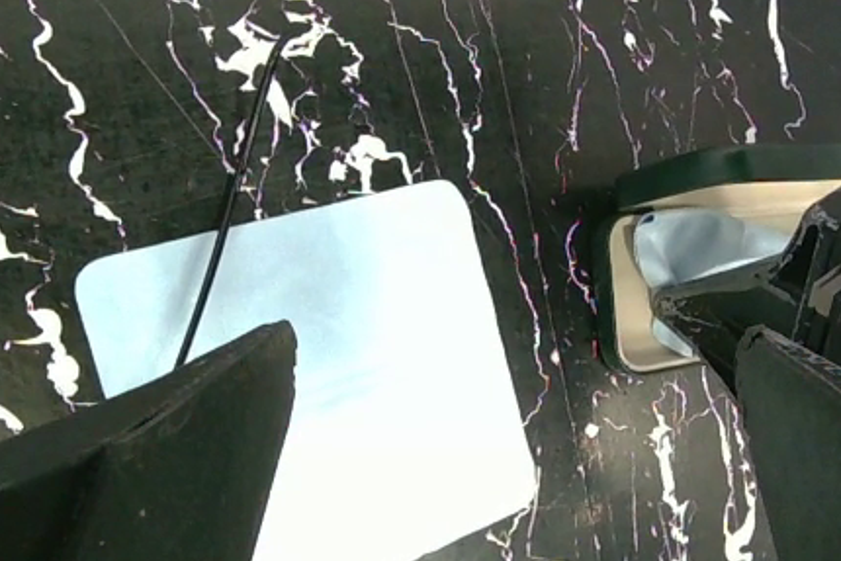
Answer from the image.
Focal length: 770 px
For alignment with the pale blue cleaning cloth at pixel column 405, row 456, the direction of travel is left.
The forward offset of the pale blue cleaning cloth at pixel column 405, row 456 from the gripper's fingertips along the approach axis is 4.3 cm.
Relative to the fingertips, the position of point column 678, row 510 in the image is lower.
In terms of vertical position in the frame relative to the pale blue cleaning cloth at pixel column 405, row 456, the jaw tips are further up.
